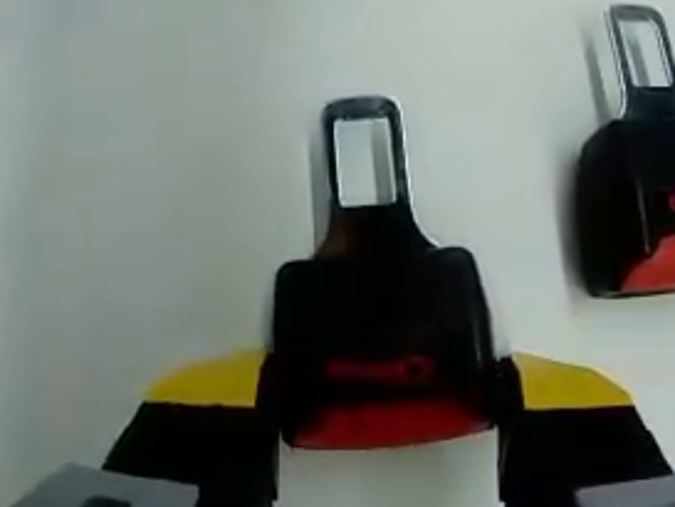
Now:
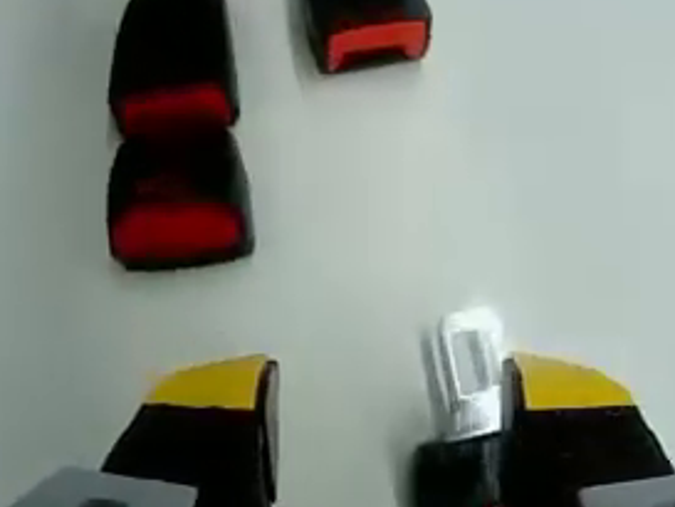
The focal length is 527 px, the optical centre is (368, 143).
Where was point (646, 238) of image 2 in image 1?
out of view
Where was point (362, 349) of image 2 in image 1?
[523, 30]
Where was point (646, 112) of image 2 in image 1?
out of view
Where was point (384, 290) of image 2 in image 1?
out of view
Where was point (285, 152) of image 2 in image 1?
out of view
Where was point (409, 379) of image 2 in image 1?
[572, 66]
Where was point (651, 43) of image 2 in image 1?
out of view
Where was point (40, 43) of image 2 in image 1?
out of view
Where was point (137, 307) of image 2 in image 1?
out of view
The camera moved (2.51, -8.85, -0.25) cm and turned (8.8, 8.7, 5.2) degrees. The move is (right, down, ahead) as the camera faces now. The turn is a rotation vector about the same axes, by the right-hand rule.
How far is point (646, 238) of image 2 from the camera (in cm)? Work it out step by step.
In image 1: out of view, so can't triangulate
Depth by eye ≈ 20.8 cm
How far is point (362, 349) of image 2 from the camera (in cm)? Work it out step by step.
In image 1: (523, 30)
Lens distortion: too large to triangulate
Depth by eye ≈ 17.8 cm
